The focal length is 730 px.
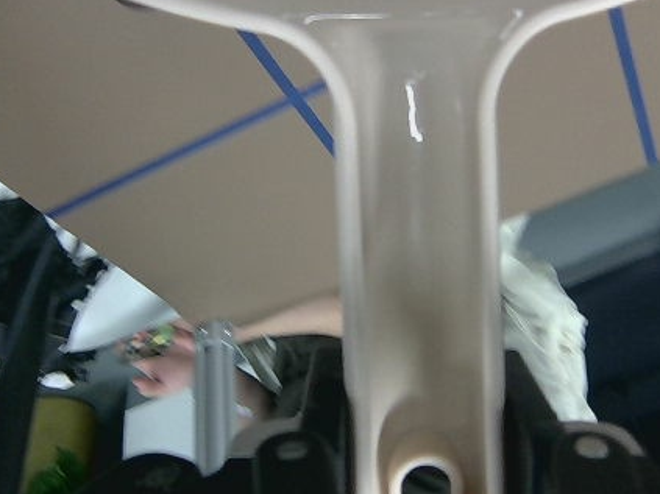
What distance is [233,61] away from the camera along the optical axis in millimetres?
513

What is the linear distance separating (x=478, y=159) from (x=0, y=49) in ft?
1.46

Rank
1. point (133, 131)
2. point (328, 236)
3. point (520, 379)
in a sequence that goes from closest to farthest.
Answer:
point (520, 379), point (133, 131), point (328, 236)

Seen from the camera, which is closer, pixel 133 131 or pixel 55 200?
pixel 133 131

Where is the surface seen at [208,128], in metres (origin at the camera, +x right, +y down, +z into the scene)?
(-0.093, -0.091, 0.561)

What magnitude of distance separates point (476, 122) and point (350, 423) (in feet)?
0.20

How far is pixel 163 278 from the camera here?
0.70m

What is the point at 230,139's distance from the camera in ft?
1.87

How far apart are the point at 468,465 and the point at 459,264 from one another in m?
0.04

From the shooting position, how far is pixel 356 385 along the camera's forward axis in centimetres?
14.0

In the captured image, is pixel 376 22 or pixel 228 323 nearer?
pixel 376 22

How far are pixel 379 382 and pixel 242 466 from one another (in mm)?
39

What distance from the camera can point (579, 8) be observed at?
0.14 meters

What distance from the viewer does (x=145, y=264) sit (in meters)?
0.68

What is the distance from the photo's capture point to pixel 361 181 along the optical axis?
0.456ft

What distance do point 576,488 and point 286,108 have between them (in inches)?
18.93

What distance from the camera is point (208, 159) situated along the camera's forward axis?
586 mm

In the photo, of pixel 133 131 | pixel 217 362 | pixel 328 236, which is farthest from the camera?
pixel 217 362

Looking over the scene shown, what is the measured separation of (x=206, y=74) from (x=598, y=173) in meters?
0.36

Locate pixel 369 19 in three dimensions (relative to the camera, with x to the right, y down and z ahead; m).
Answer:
(0.007, -0.044, 0.138)

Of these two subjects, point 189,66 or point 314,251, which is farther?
point 314,251

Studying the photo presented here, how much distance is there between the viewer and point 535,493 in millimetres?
118

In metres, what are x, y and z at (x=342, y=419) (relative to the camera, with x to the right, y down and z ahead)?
(0.002, 0.030, 0.130)
